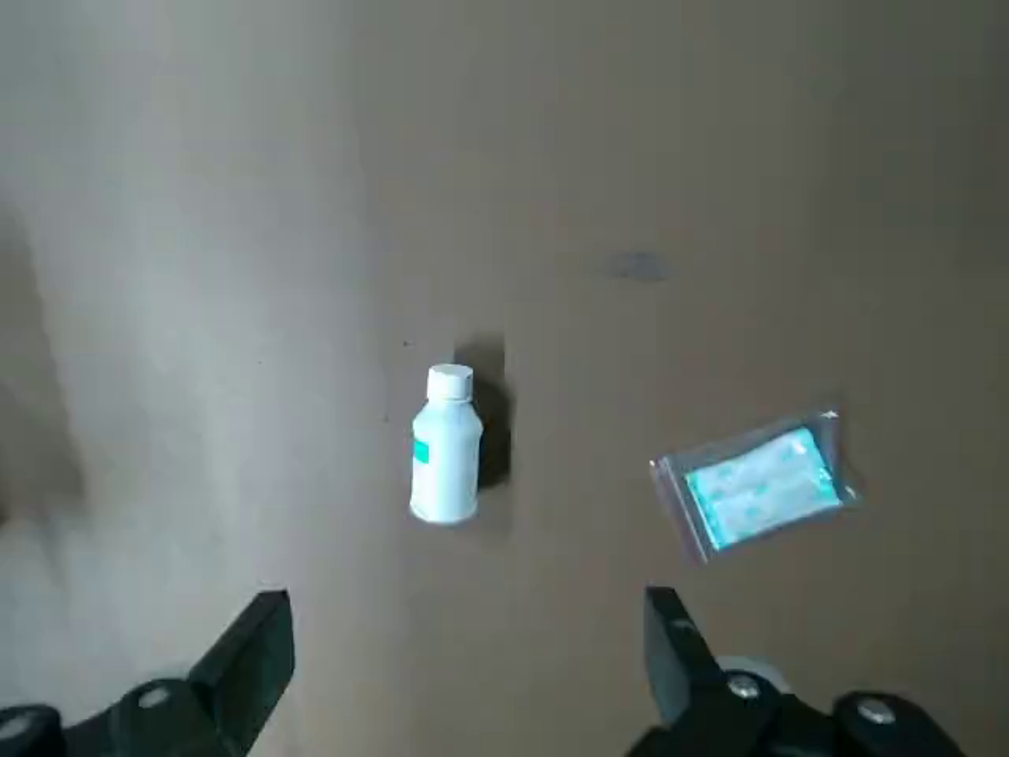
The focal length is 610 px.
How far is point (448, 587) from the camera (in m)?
0.448
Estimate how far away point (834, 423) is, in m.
0.402
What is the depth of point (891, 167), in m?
0.359
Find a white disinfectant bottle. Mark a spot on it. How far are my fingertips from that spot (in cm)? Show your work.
Where the fingertips would meet: pixel (473, 595), depth ≈ 15.6 cm
White disinfectant bottle: pixel (446, 426), depth ≈ 37.2 cm
Ahead = object depth − fingertip depth = 37.2 − 15.6 = 21.6 cm
Right of the fingertips ≈ -2.8 cm
Down from the fingertips ≈ -2.7 cm
Distance = √(ahead² + right² + down²) = √(21.6² + (-2.8)² + (-2.7)²) = 21.9 cm
